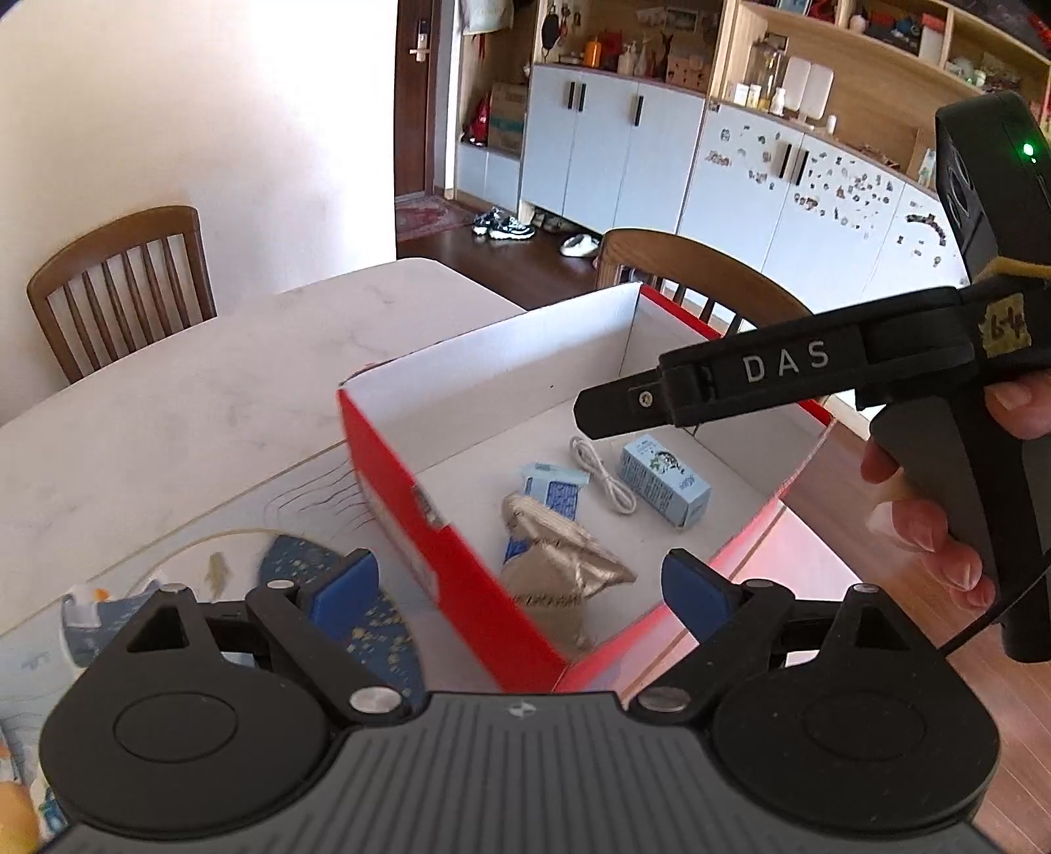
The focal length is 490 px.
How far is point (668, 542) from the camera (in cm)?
34.6
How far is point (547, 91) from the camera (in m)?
1.98
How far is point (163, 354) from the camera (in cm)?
45.1
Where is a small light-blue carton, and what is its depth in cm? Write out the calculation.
Pixel: (651, 470)
Edges: (646, 501), (679, 461)
Span in the image = √((679 − 646)² + (501 − 461)²) = 52 px
Actual span ≈ 3.9 cm
Depth = focal length × actual span ÷ span in the image = 490 × 3.9 ÷ 52 = 36.8 cm
